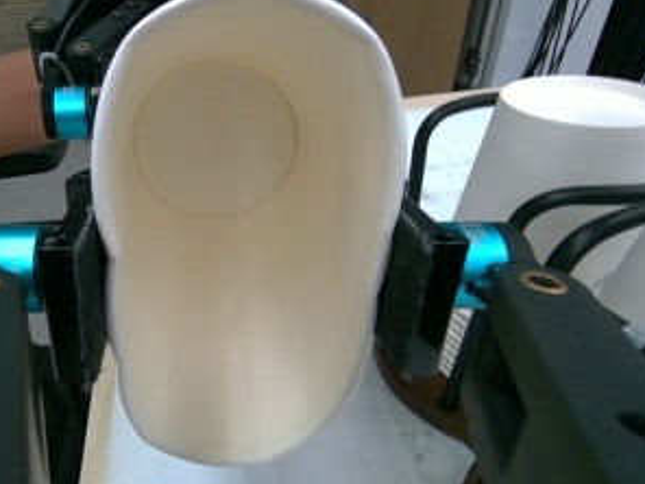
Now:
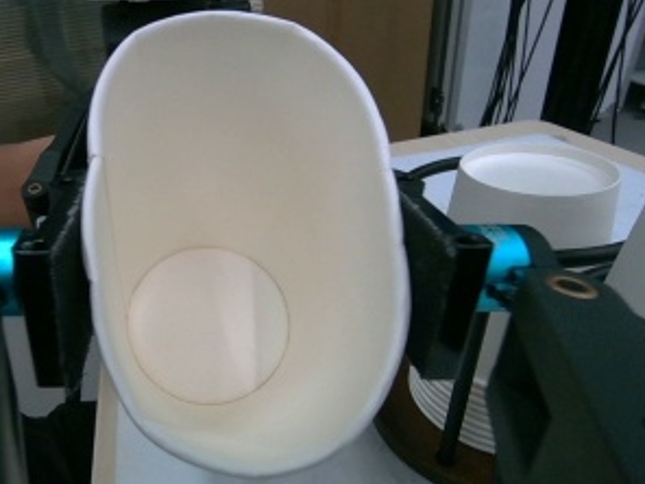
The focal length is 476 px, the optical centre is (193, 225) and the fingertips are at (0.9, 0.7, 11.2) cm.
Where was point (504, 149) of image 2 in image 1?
[552, 82]
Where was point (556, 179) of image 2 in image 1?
[609, 112]
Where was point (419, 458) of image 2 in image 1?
[422, 403]
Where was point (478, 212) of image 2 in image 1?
[516, 146]
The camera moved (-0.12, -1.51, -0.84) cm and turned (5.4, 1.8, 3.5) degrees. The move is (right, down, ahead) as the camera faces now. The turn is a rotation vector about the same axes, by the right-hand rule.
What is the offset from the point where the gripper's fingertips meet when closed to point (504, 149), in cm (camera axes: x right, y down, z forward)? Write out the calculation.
Same point in image 1: (552, 82)
Lens distortion: small
Corrected for the turn = (552, 82) rotated by (-5.4, -1.8, -3.5) degrees = (513, 112)
Shift in y = 112 - 149 = -37 px
Pixels from centre = 112 - 225 = -113 px
Depth = (focal length * move down - pixels from centre * move ahead) / shift = (476 * (-1.51) - (-113) * (-0.84)) / (-37) = (-718.76 - 94.92) / (-37) = -813.68 / (-37) = 22.0 cm
Right of the camera: about 14.5 cm
Down from the camera: about -3.6 cm
From the fingertips = (right, down, depth) - fingertips = (14.5, -3.6, 22.0) - (0.9, 0.7, 11.2) = (13.6, -4.3, 10.8) cm
Between the fingers? no
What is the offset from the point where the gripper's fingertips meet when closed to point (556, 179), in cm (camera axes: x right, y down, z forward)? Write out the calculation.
Same point in image 1: (609, 112)
Lens distortion: small
Corrected for the turn = (609, 112) rotated by (-5.4, -1.8, -3.5) degrees = (570, 137)
Shift in y = 137 - 179 = -42 px
Pixels from centre = 137 - 225 = -88 px
Depth = (focal length * move down - pixels from centre * move ahead) / shift = (476 * (-1.51) - (-88) * (-0.84)) / (-42) = (-718.76 - 73.92) / (-42) = -792.68 / (-42) = 18.9 cm
Right of the camera: about 14.6 cm
Down from the camera: about -1.9 cm
From the fingertips = (right, down, depth) - fingertips = (14.6, -1.9, 18.9) - (0.9, 0.7, 11.2) = (13.7, -2.6, 7.7) cm
Between the fingers? no
